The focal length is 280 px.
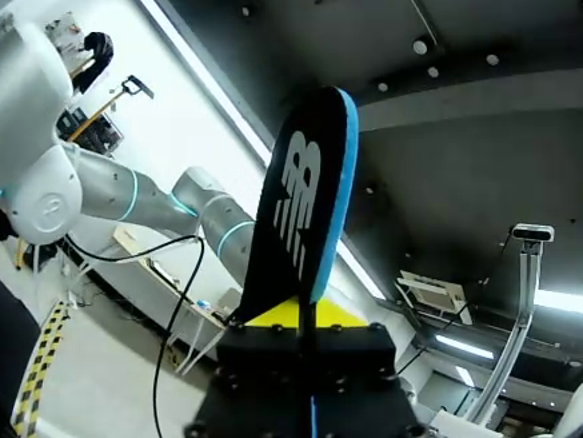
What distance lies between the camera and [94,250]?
98.07 inches

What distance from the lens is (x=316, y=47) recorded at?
96.57 inches

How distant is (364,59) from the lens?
2209 millimetres

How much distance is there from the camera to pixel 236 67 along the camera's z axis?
9.195ft

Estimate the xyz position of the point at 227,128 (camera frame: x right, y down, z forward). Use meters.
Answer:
(-0.774, -1.061, 3.170)

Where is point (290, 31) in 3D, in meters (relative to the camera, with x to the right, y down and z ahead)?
(-0.041, -1.965, 2.487)

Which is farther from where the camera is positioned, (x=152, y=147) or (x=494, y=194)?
(x=152, y=147)

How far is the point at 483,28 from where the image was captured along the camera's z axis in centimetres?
123.9

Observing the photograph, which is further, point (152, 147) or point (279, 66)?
point (279, 66)

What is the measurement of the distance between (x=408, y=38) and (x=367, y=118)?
2.747 feet

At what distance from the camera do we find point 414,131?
2538 mm

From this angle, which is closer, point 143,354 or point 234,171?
point 143,354

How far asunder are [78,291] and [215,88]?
8.307 ft

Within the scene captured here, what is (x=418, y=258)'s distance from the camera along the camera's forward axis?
13.684 feet

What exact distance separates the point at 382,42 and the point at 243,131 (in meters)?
1.745

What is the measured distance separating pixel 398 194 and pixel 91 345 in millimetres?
3716

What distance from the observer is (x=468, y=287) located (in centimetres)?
328.0

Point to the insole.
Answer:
(302, 204)
